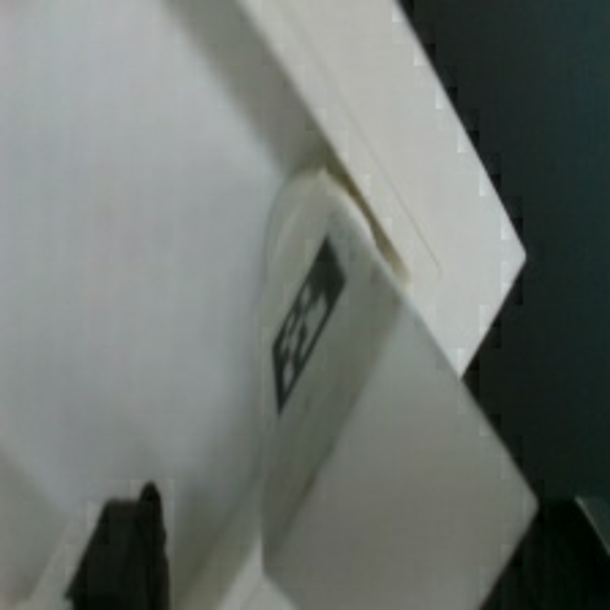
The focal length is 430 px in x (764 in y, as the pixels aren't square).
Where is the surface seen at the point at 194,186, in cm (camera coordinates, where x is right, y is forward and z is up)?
(-3.9, 14.6, 2.2)

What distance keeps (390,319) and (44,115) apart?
0.125m

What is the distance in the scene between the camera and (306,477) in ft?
0.212

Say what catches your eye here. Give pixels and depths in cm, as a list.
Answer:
- leg (368, 409): 6.1 cm

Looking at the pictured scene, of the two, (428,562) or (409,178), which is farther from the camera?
(409,178)

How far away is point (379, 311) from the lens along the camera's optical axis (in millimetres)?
65

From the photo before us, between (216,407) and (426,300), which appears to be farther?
(216,407)

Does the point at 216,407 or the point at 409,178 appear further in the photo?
the point at 216,407

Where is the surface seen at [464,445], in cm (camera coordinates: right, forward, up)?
(2.3, 6.4, -1.2)

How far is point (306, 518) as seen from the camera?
6.3 cm

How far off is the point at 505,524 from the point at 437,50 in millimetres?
107

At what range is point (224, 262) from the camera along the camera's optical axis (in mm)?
153

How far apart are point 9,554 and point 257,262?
113mm

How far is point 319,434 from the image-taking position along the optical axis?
6.7 centimetres

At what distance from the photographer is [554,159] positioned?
0.534 ft

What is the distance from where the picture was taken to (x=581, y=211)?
0.552ft

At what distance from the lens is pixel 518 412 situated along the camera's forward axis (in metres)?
0.181

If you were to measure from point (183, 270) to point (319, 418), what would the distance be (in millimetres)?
96
